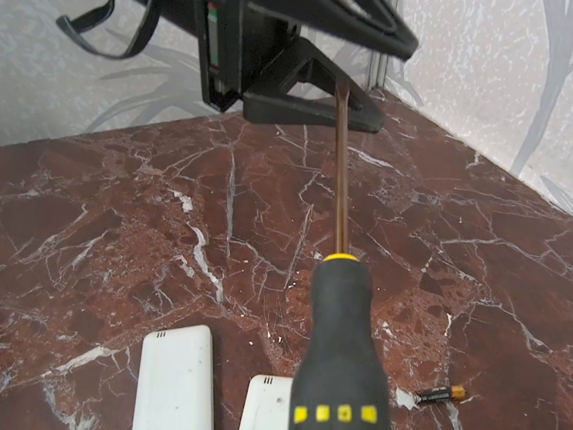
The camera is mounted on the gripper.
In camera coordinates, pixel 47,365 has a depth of 32 centimeters.
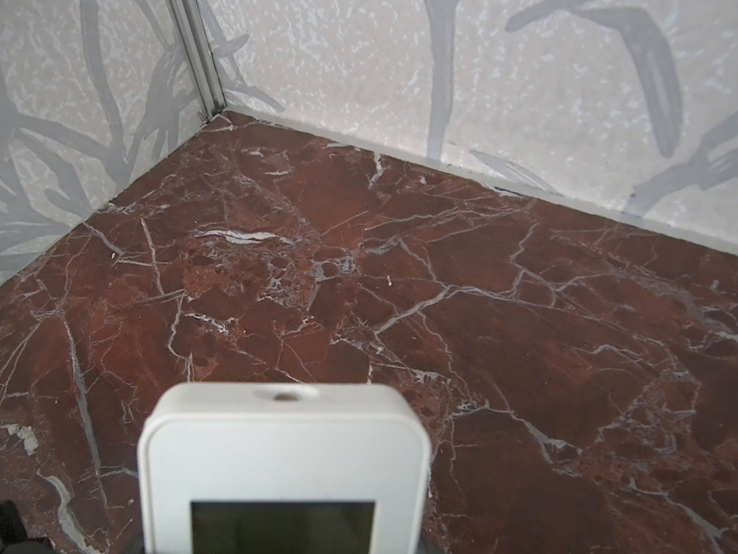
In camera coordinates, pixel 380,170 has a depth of 53 centimeters.
